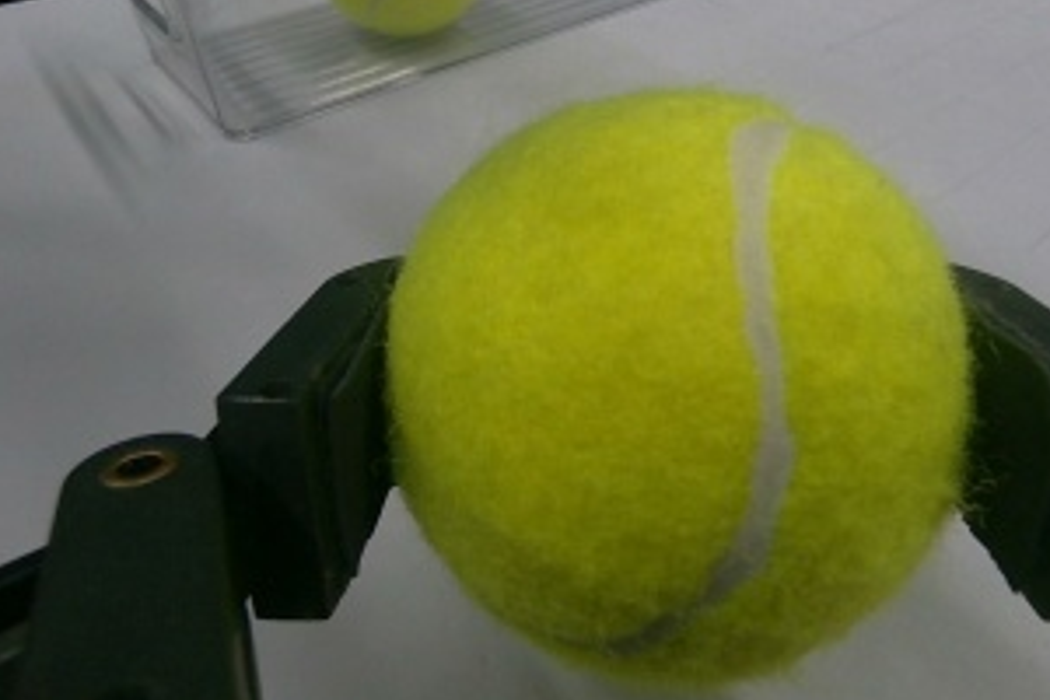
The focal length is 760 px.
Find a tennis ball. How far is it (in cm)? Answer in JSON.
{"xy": [677, 355], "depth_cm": 5.4}
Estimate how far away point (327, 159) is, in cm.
25.1
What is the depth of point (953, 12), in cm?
34.9
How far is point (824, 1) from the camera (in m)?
0.357
